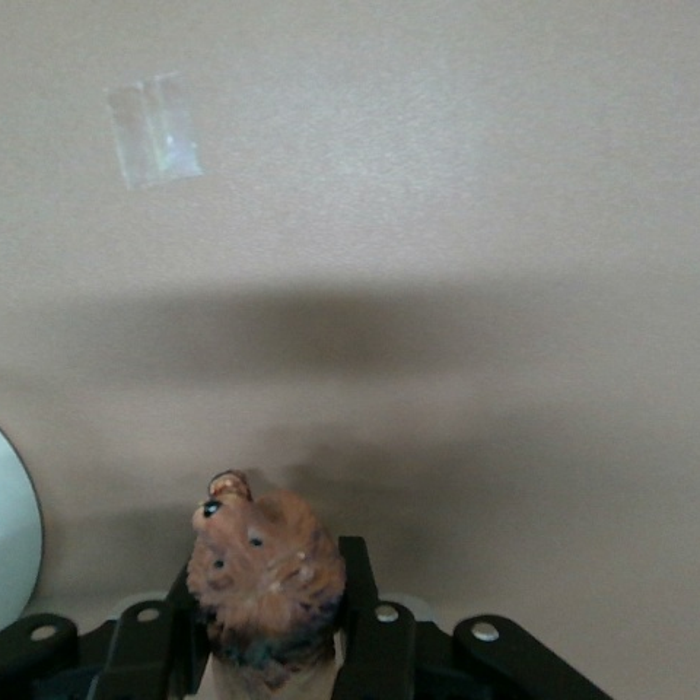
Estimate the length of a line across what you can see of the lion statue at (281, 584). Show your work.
Physical size ≈ 3.4 cm
Opposite edges: (187, 584), (344, 584)
Size in the image = 344 - 187 = 157 px
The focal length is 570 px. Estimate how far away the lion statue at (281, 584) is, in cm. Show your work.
Depth = focal length · physical size / size in the image = 570 · 3.4 / 157 = 12.3 cm
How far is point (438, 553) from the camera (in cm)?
18.9
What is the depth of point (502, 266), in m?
0.169
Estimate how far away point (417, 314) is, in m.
0.173
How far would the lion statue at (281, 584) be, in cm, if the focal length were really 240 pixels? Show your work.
Depth = focal length · physical size / size in the image = 240 · 3.4 / 157 = 5.2 cm
